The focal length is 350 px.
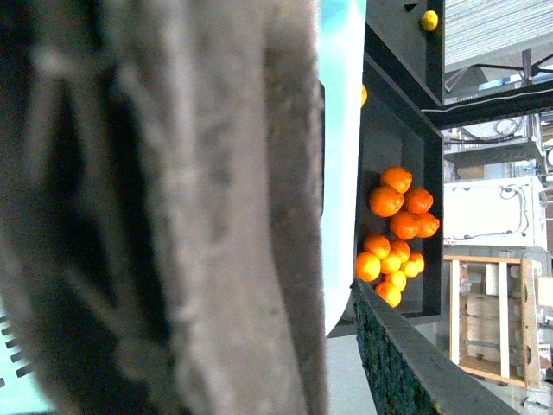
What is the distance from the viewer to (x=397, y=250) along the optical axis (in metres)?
0.952

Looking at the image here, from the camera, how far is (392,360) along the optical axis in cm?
7.7

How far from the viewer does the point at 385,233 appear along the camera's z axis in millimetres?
985

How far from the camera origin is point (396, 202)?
934 millimetres

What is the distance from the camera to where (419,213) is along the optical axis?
39.60 inches

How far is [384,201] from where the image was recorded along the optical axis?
36.55 inches

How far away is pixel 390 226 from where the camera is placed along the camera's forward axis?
0.988 meters

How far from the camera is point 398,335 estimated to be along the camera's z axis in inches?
3.09

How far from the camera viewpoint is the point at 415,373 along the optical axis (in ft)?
0.219

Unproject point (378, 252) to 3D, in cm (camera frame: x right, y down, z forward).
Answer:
(26.6, 10.8, 90.2)
